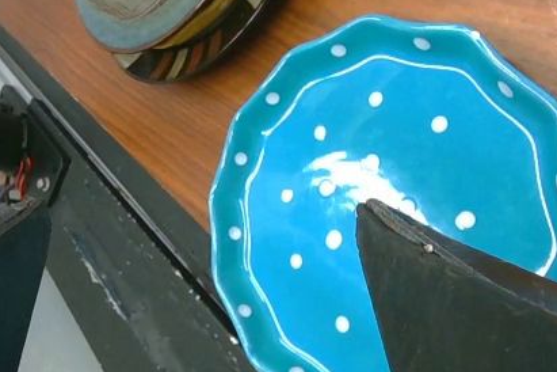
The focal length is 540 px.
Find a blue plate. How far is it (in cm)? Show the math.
Pixel: (405, 114)
Opposite edges: (240, 337), (535, 85)
Apparent size = √((535 − 240)² + (337 − 85)²) = 388 px
True size ≈ 19.1 cm
Depth = focal length × true size / apparent size = 540 × 19.1 / 388 = 26.6 cm
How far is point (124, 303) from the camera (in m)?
0.412
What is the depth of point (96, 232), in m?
0.458
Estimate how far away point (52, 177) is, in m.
0.514
